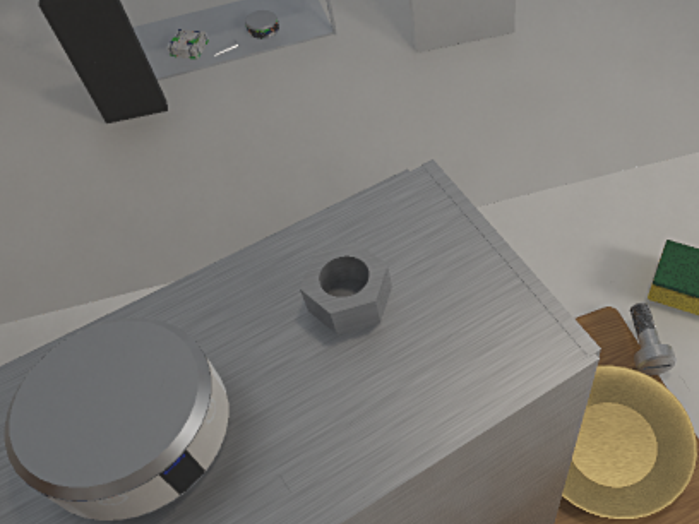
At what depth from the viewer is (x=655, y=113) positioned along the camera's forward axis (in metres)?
1.698

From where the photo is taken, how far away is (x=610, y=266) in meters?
0.739

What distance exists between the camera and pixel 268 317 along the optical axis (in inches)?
15.05

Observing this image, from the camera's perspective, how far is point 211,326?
1.261 feet

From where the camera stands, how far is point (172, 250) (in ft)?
5.427

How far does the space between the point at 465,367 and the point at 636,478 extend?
34.7cm

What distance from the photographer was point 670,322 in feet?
2.257

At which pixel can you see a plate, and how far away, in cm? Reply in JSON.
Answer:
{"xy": [631, 447], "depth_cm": 61.6}

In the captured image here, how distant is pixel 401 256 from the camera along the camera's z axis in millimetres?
393

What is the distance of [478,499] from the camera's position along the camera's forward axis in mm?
397

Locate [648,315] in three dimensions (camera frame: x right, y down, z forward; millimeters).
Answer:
(289, 52, 667)

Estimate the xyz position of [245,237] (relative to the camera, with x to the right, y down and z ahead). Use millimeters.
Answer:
(-217, -52, 1648)

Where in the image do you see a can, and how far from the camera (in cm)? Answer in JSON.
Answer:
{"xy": [117, 420], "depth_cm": 32.0}

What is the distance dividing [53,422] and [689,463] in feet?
1.644

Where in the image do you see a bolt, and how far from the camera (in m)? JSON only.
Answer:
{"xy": [648, 339], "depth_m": 0.650}
